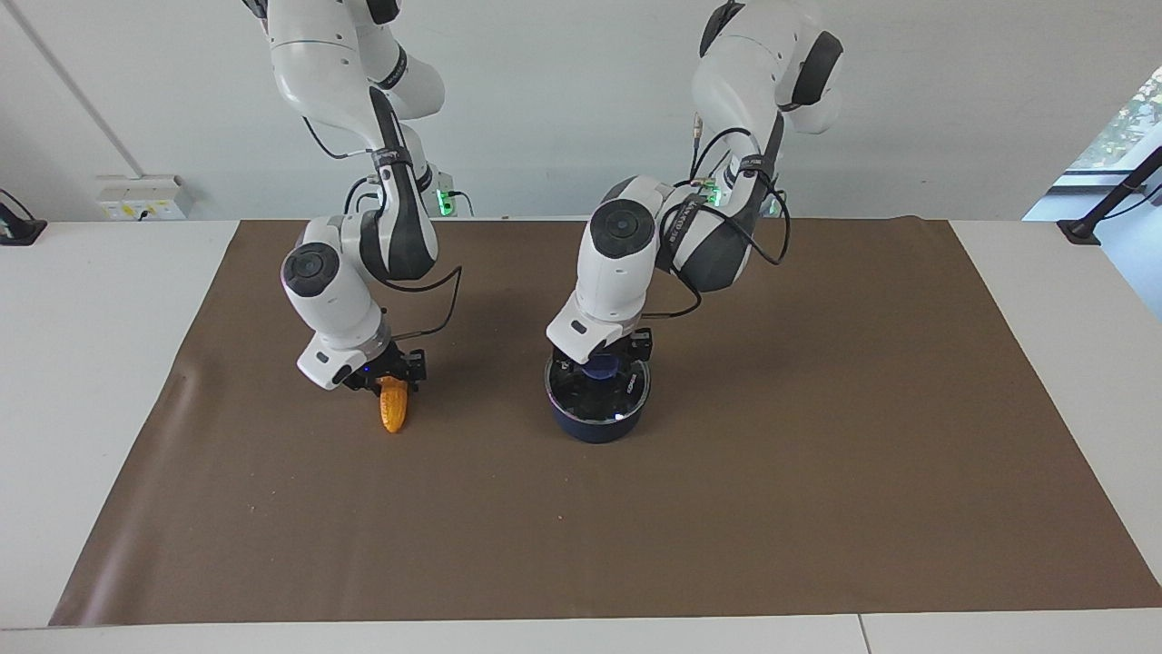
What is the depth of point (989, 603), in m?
0.80
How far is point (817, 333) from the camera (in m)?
1.07
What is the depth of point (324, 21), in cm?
69.9
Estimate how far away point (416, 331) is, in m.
1.06
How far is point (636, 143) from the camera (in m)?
1.84
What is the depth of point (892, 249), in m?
1.21
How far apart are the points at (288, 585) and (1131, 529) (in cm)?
128.5
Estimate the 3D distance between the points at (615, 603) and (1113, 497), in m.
0.83
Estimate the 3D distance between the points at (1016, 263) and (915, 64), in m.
0.79
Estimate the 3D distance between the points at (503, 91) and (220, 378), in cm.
112.2
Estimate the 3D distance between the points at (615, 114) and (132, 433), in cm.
146.3
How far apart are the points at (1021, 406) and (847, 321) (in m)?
0.32
